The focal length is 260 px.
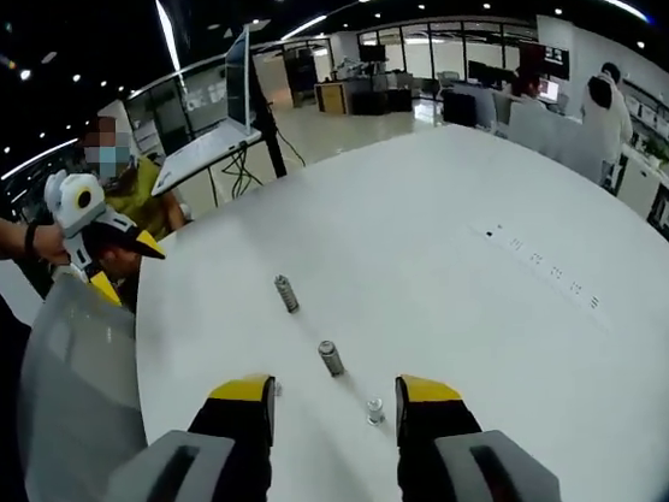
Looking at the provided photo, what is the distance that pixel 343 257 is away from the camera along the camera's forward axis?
1.243ft

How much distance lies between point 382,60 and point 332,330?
5.347m

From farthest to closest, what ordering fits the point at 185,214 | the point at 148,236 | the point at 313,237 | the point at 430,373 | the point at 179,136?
the point at 179,136
the point at 185,214
the point at 313,237
the point at 148,236
the point at 430,373

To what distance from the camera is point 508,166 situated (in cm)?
56.0

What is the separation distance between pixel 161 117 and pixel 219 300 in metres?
5.894

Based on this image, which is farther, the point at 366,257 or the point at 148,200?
the point at 148,200

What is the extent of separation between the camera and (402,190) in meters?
0.506

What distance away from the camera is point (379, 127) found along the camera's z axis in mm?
3582

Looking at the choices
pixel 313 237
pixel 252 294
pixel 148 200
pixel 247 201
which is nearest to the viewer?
pixel 252 294

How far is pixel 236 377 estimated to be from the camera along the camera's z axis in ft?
0.829

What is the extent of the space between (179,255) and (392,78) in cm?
539.5

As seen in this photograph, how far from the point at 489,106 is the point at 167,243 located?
454.8cm

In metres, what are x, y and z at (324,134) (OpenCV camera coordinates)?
(-0.148, -1.773, 3.584)

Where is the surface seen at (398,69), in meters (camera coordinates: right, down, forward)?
(1.406, -4.008, 4.429)

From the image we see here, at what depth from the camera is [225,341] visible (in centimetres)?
29.3

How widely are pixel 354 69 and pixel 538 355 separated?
5.639 metres

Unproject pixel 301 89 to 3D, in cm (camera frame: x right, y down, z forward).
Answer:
(-73.9, -373.3, 500.6)

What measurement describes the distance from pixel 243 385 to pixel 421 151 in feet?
2.419

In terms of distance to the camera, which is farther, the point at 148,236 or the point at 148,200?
the point at 148,200

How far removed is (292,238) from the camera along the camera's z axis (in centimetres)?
43.4

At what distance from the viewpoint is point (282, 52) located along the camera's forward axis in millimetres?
4415

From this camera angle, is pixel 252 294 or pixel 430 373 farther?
pixel 252 294

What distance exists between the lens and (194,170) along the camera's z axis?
46.2 centimetres
